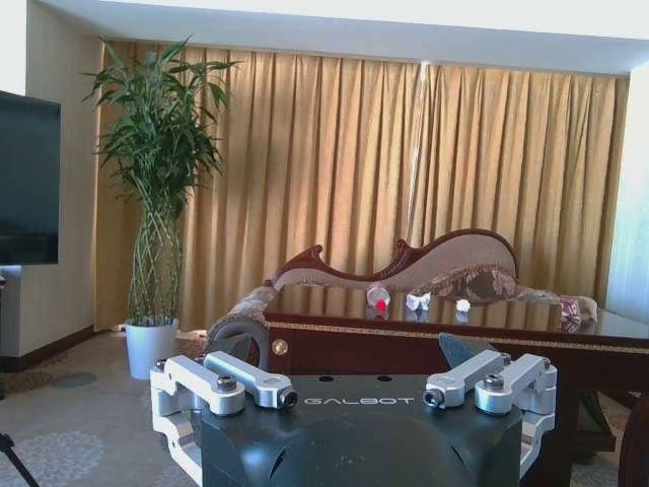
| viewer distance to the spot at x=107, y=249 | 3.19 m |
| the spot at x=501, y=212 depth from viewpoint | 3.25 m |
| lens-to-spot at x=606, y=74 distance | 3.18 m |
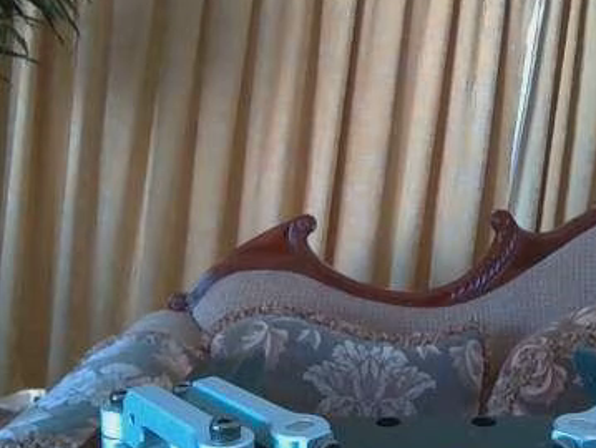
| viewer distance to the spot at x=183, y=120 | 2.38 m |
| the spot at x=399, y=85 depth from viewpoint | 2.31 m |
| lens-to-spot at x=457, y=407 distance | 1.58 m |
